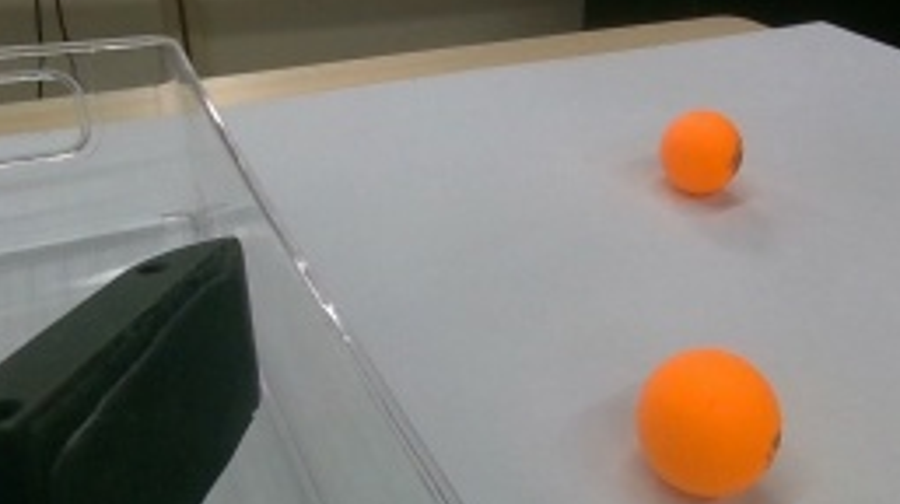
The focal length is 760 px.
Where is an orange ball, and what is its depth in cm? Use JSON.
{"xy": [709, 400], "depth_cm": 20.0}
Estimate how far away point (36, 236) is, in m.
0.296
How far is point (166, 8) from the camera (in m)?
1.415
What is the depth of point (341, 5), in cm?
158.9
